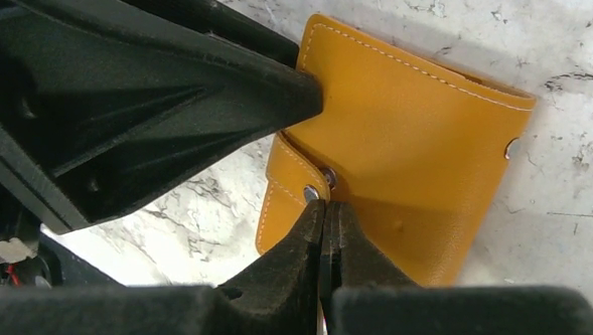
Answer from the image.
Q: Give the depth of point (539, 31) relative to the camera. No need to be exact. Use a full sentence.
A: By my estimate, point (539, 31) is 0.11 meters from the camera.
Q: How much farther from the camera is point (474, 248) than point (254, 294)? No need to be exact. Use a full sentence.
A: The additional distance from the camera to point (474, 248), beyond point (254, 294), is 0.07 meters.
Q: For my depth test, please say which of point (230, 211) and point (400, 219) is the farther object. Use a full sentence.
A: As for point (230, 211) and point (400, 219), the farther away is point (230, 211).
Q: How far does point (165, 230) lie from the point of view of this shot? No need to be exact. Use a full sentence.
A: Seen from the camera, point (165, 230) lies at a depth of 0.27 meters.
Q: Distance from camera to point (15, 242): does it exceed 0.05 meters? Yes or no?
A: Yes.
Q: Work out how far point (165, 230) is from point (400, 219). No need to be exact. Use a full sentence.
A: Measured in 3D, the distance from point (165, 230) to point (400, 219) is 0.17 meters.
